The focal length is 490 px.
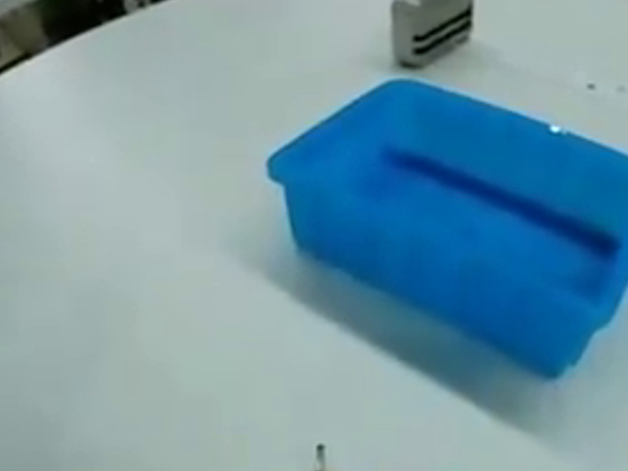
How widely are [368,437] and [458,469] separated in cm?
3.8

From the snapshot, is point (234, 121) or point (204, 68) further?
point (204, 68)

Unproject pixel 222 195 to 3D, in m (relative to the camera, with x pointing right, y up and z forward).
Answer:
(-0.057, 0.025, 0.303)

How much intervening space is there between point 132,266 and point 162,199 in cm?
6.0

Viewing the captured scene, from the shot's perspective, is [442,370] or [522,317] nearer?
[522,317]

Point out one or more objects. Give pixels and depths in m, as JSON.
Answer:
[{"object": "white table", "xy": [95, 238], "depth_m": 0.283}, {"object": "blue container", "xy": [467, 215], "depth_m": 0.267}]

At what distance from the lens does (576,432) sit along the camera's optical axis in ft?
0.55

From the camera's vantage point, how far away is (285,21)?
0.56 meters

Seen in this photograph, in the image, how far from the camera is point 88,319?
0.23m

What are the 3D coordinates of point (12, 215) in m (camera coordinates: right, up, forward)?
(-0.223, 0.016, 0.312)

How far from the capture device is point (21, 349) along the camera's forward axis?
0.727 feet

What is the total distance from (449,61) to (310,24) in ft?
0.63

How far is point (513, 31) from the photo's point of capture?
0.51 m

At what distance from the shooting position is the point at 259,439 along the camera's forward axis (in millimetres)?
181

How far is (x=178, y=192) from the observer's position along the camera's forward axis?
309 mm

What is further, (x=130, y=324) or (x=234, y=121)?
(x=234, y=121)

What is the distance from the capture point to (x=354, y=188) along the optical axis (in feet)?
0.94

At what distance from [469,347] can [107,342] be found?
172 mm
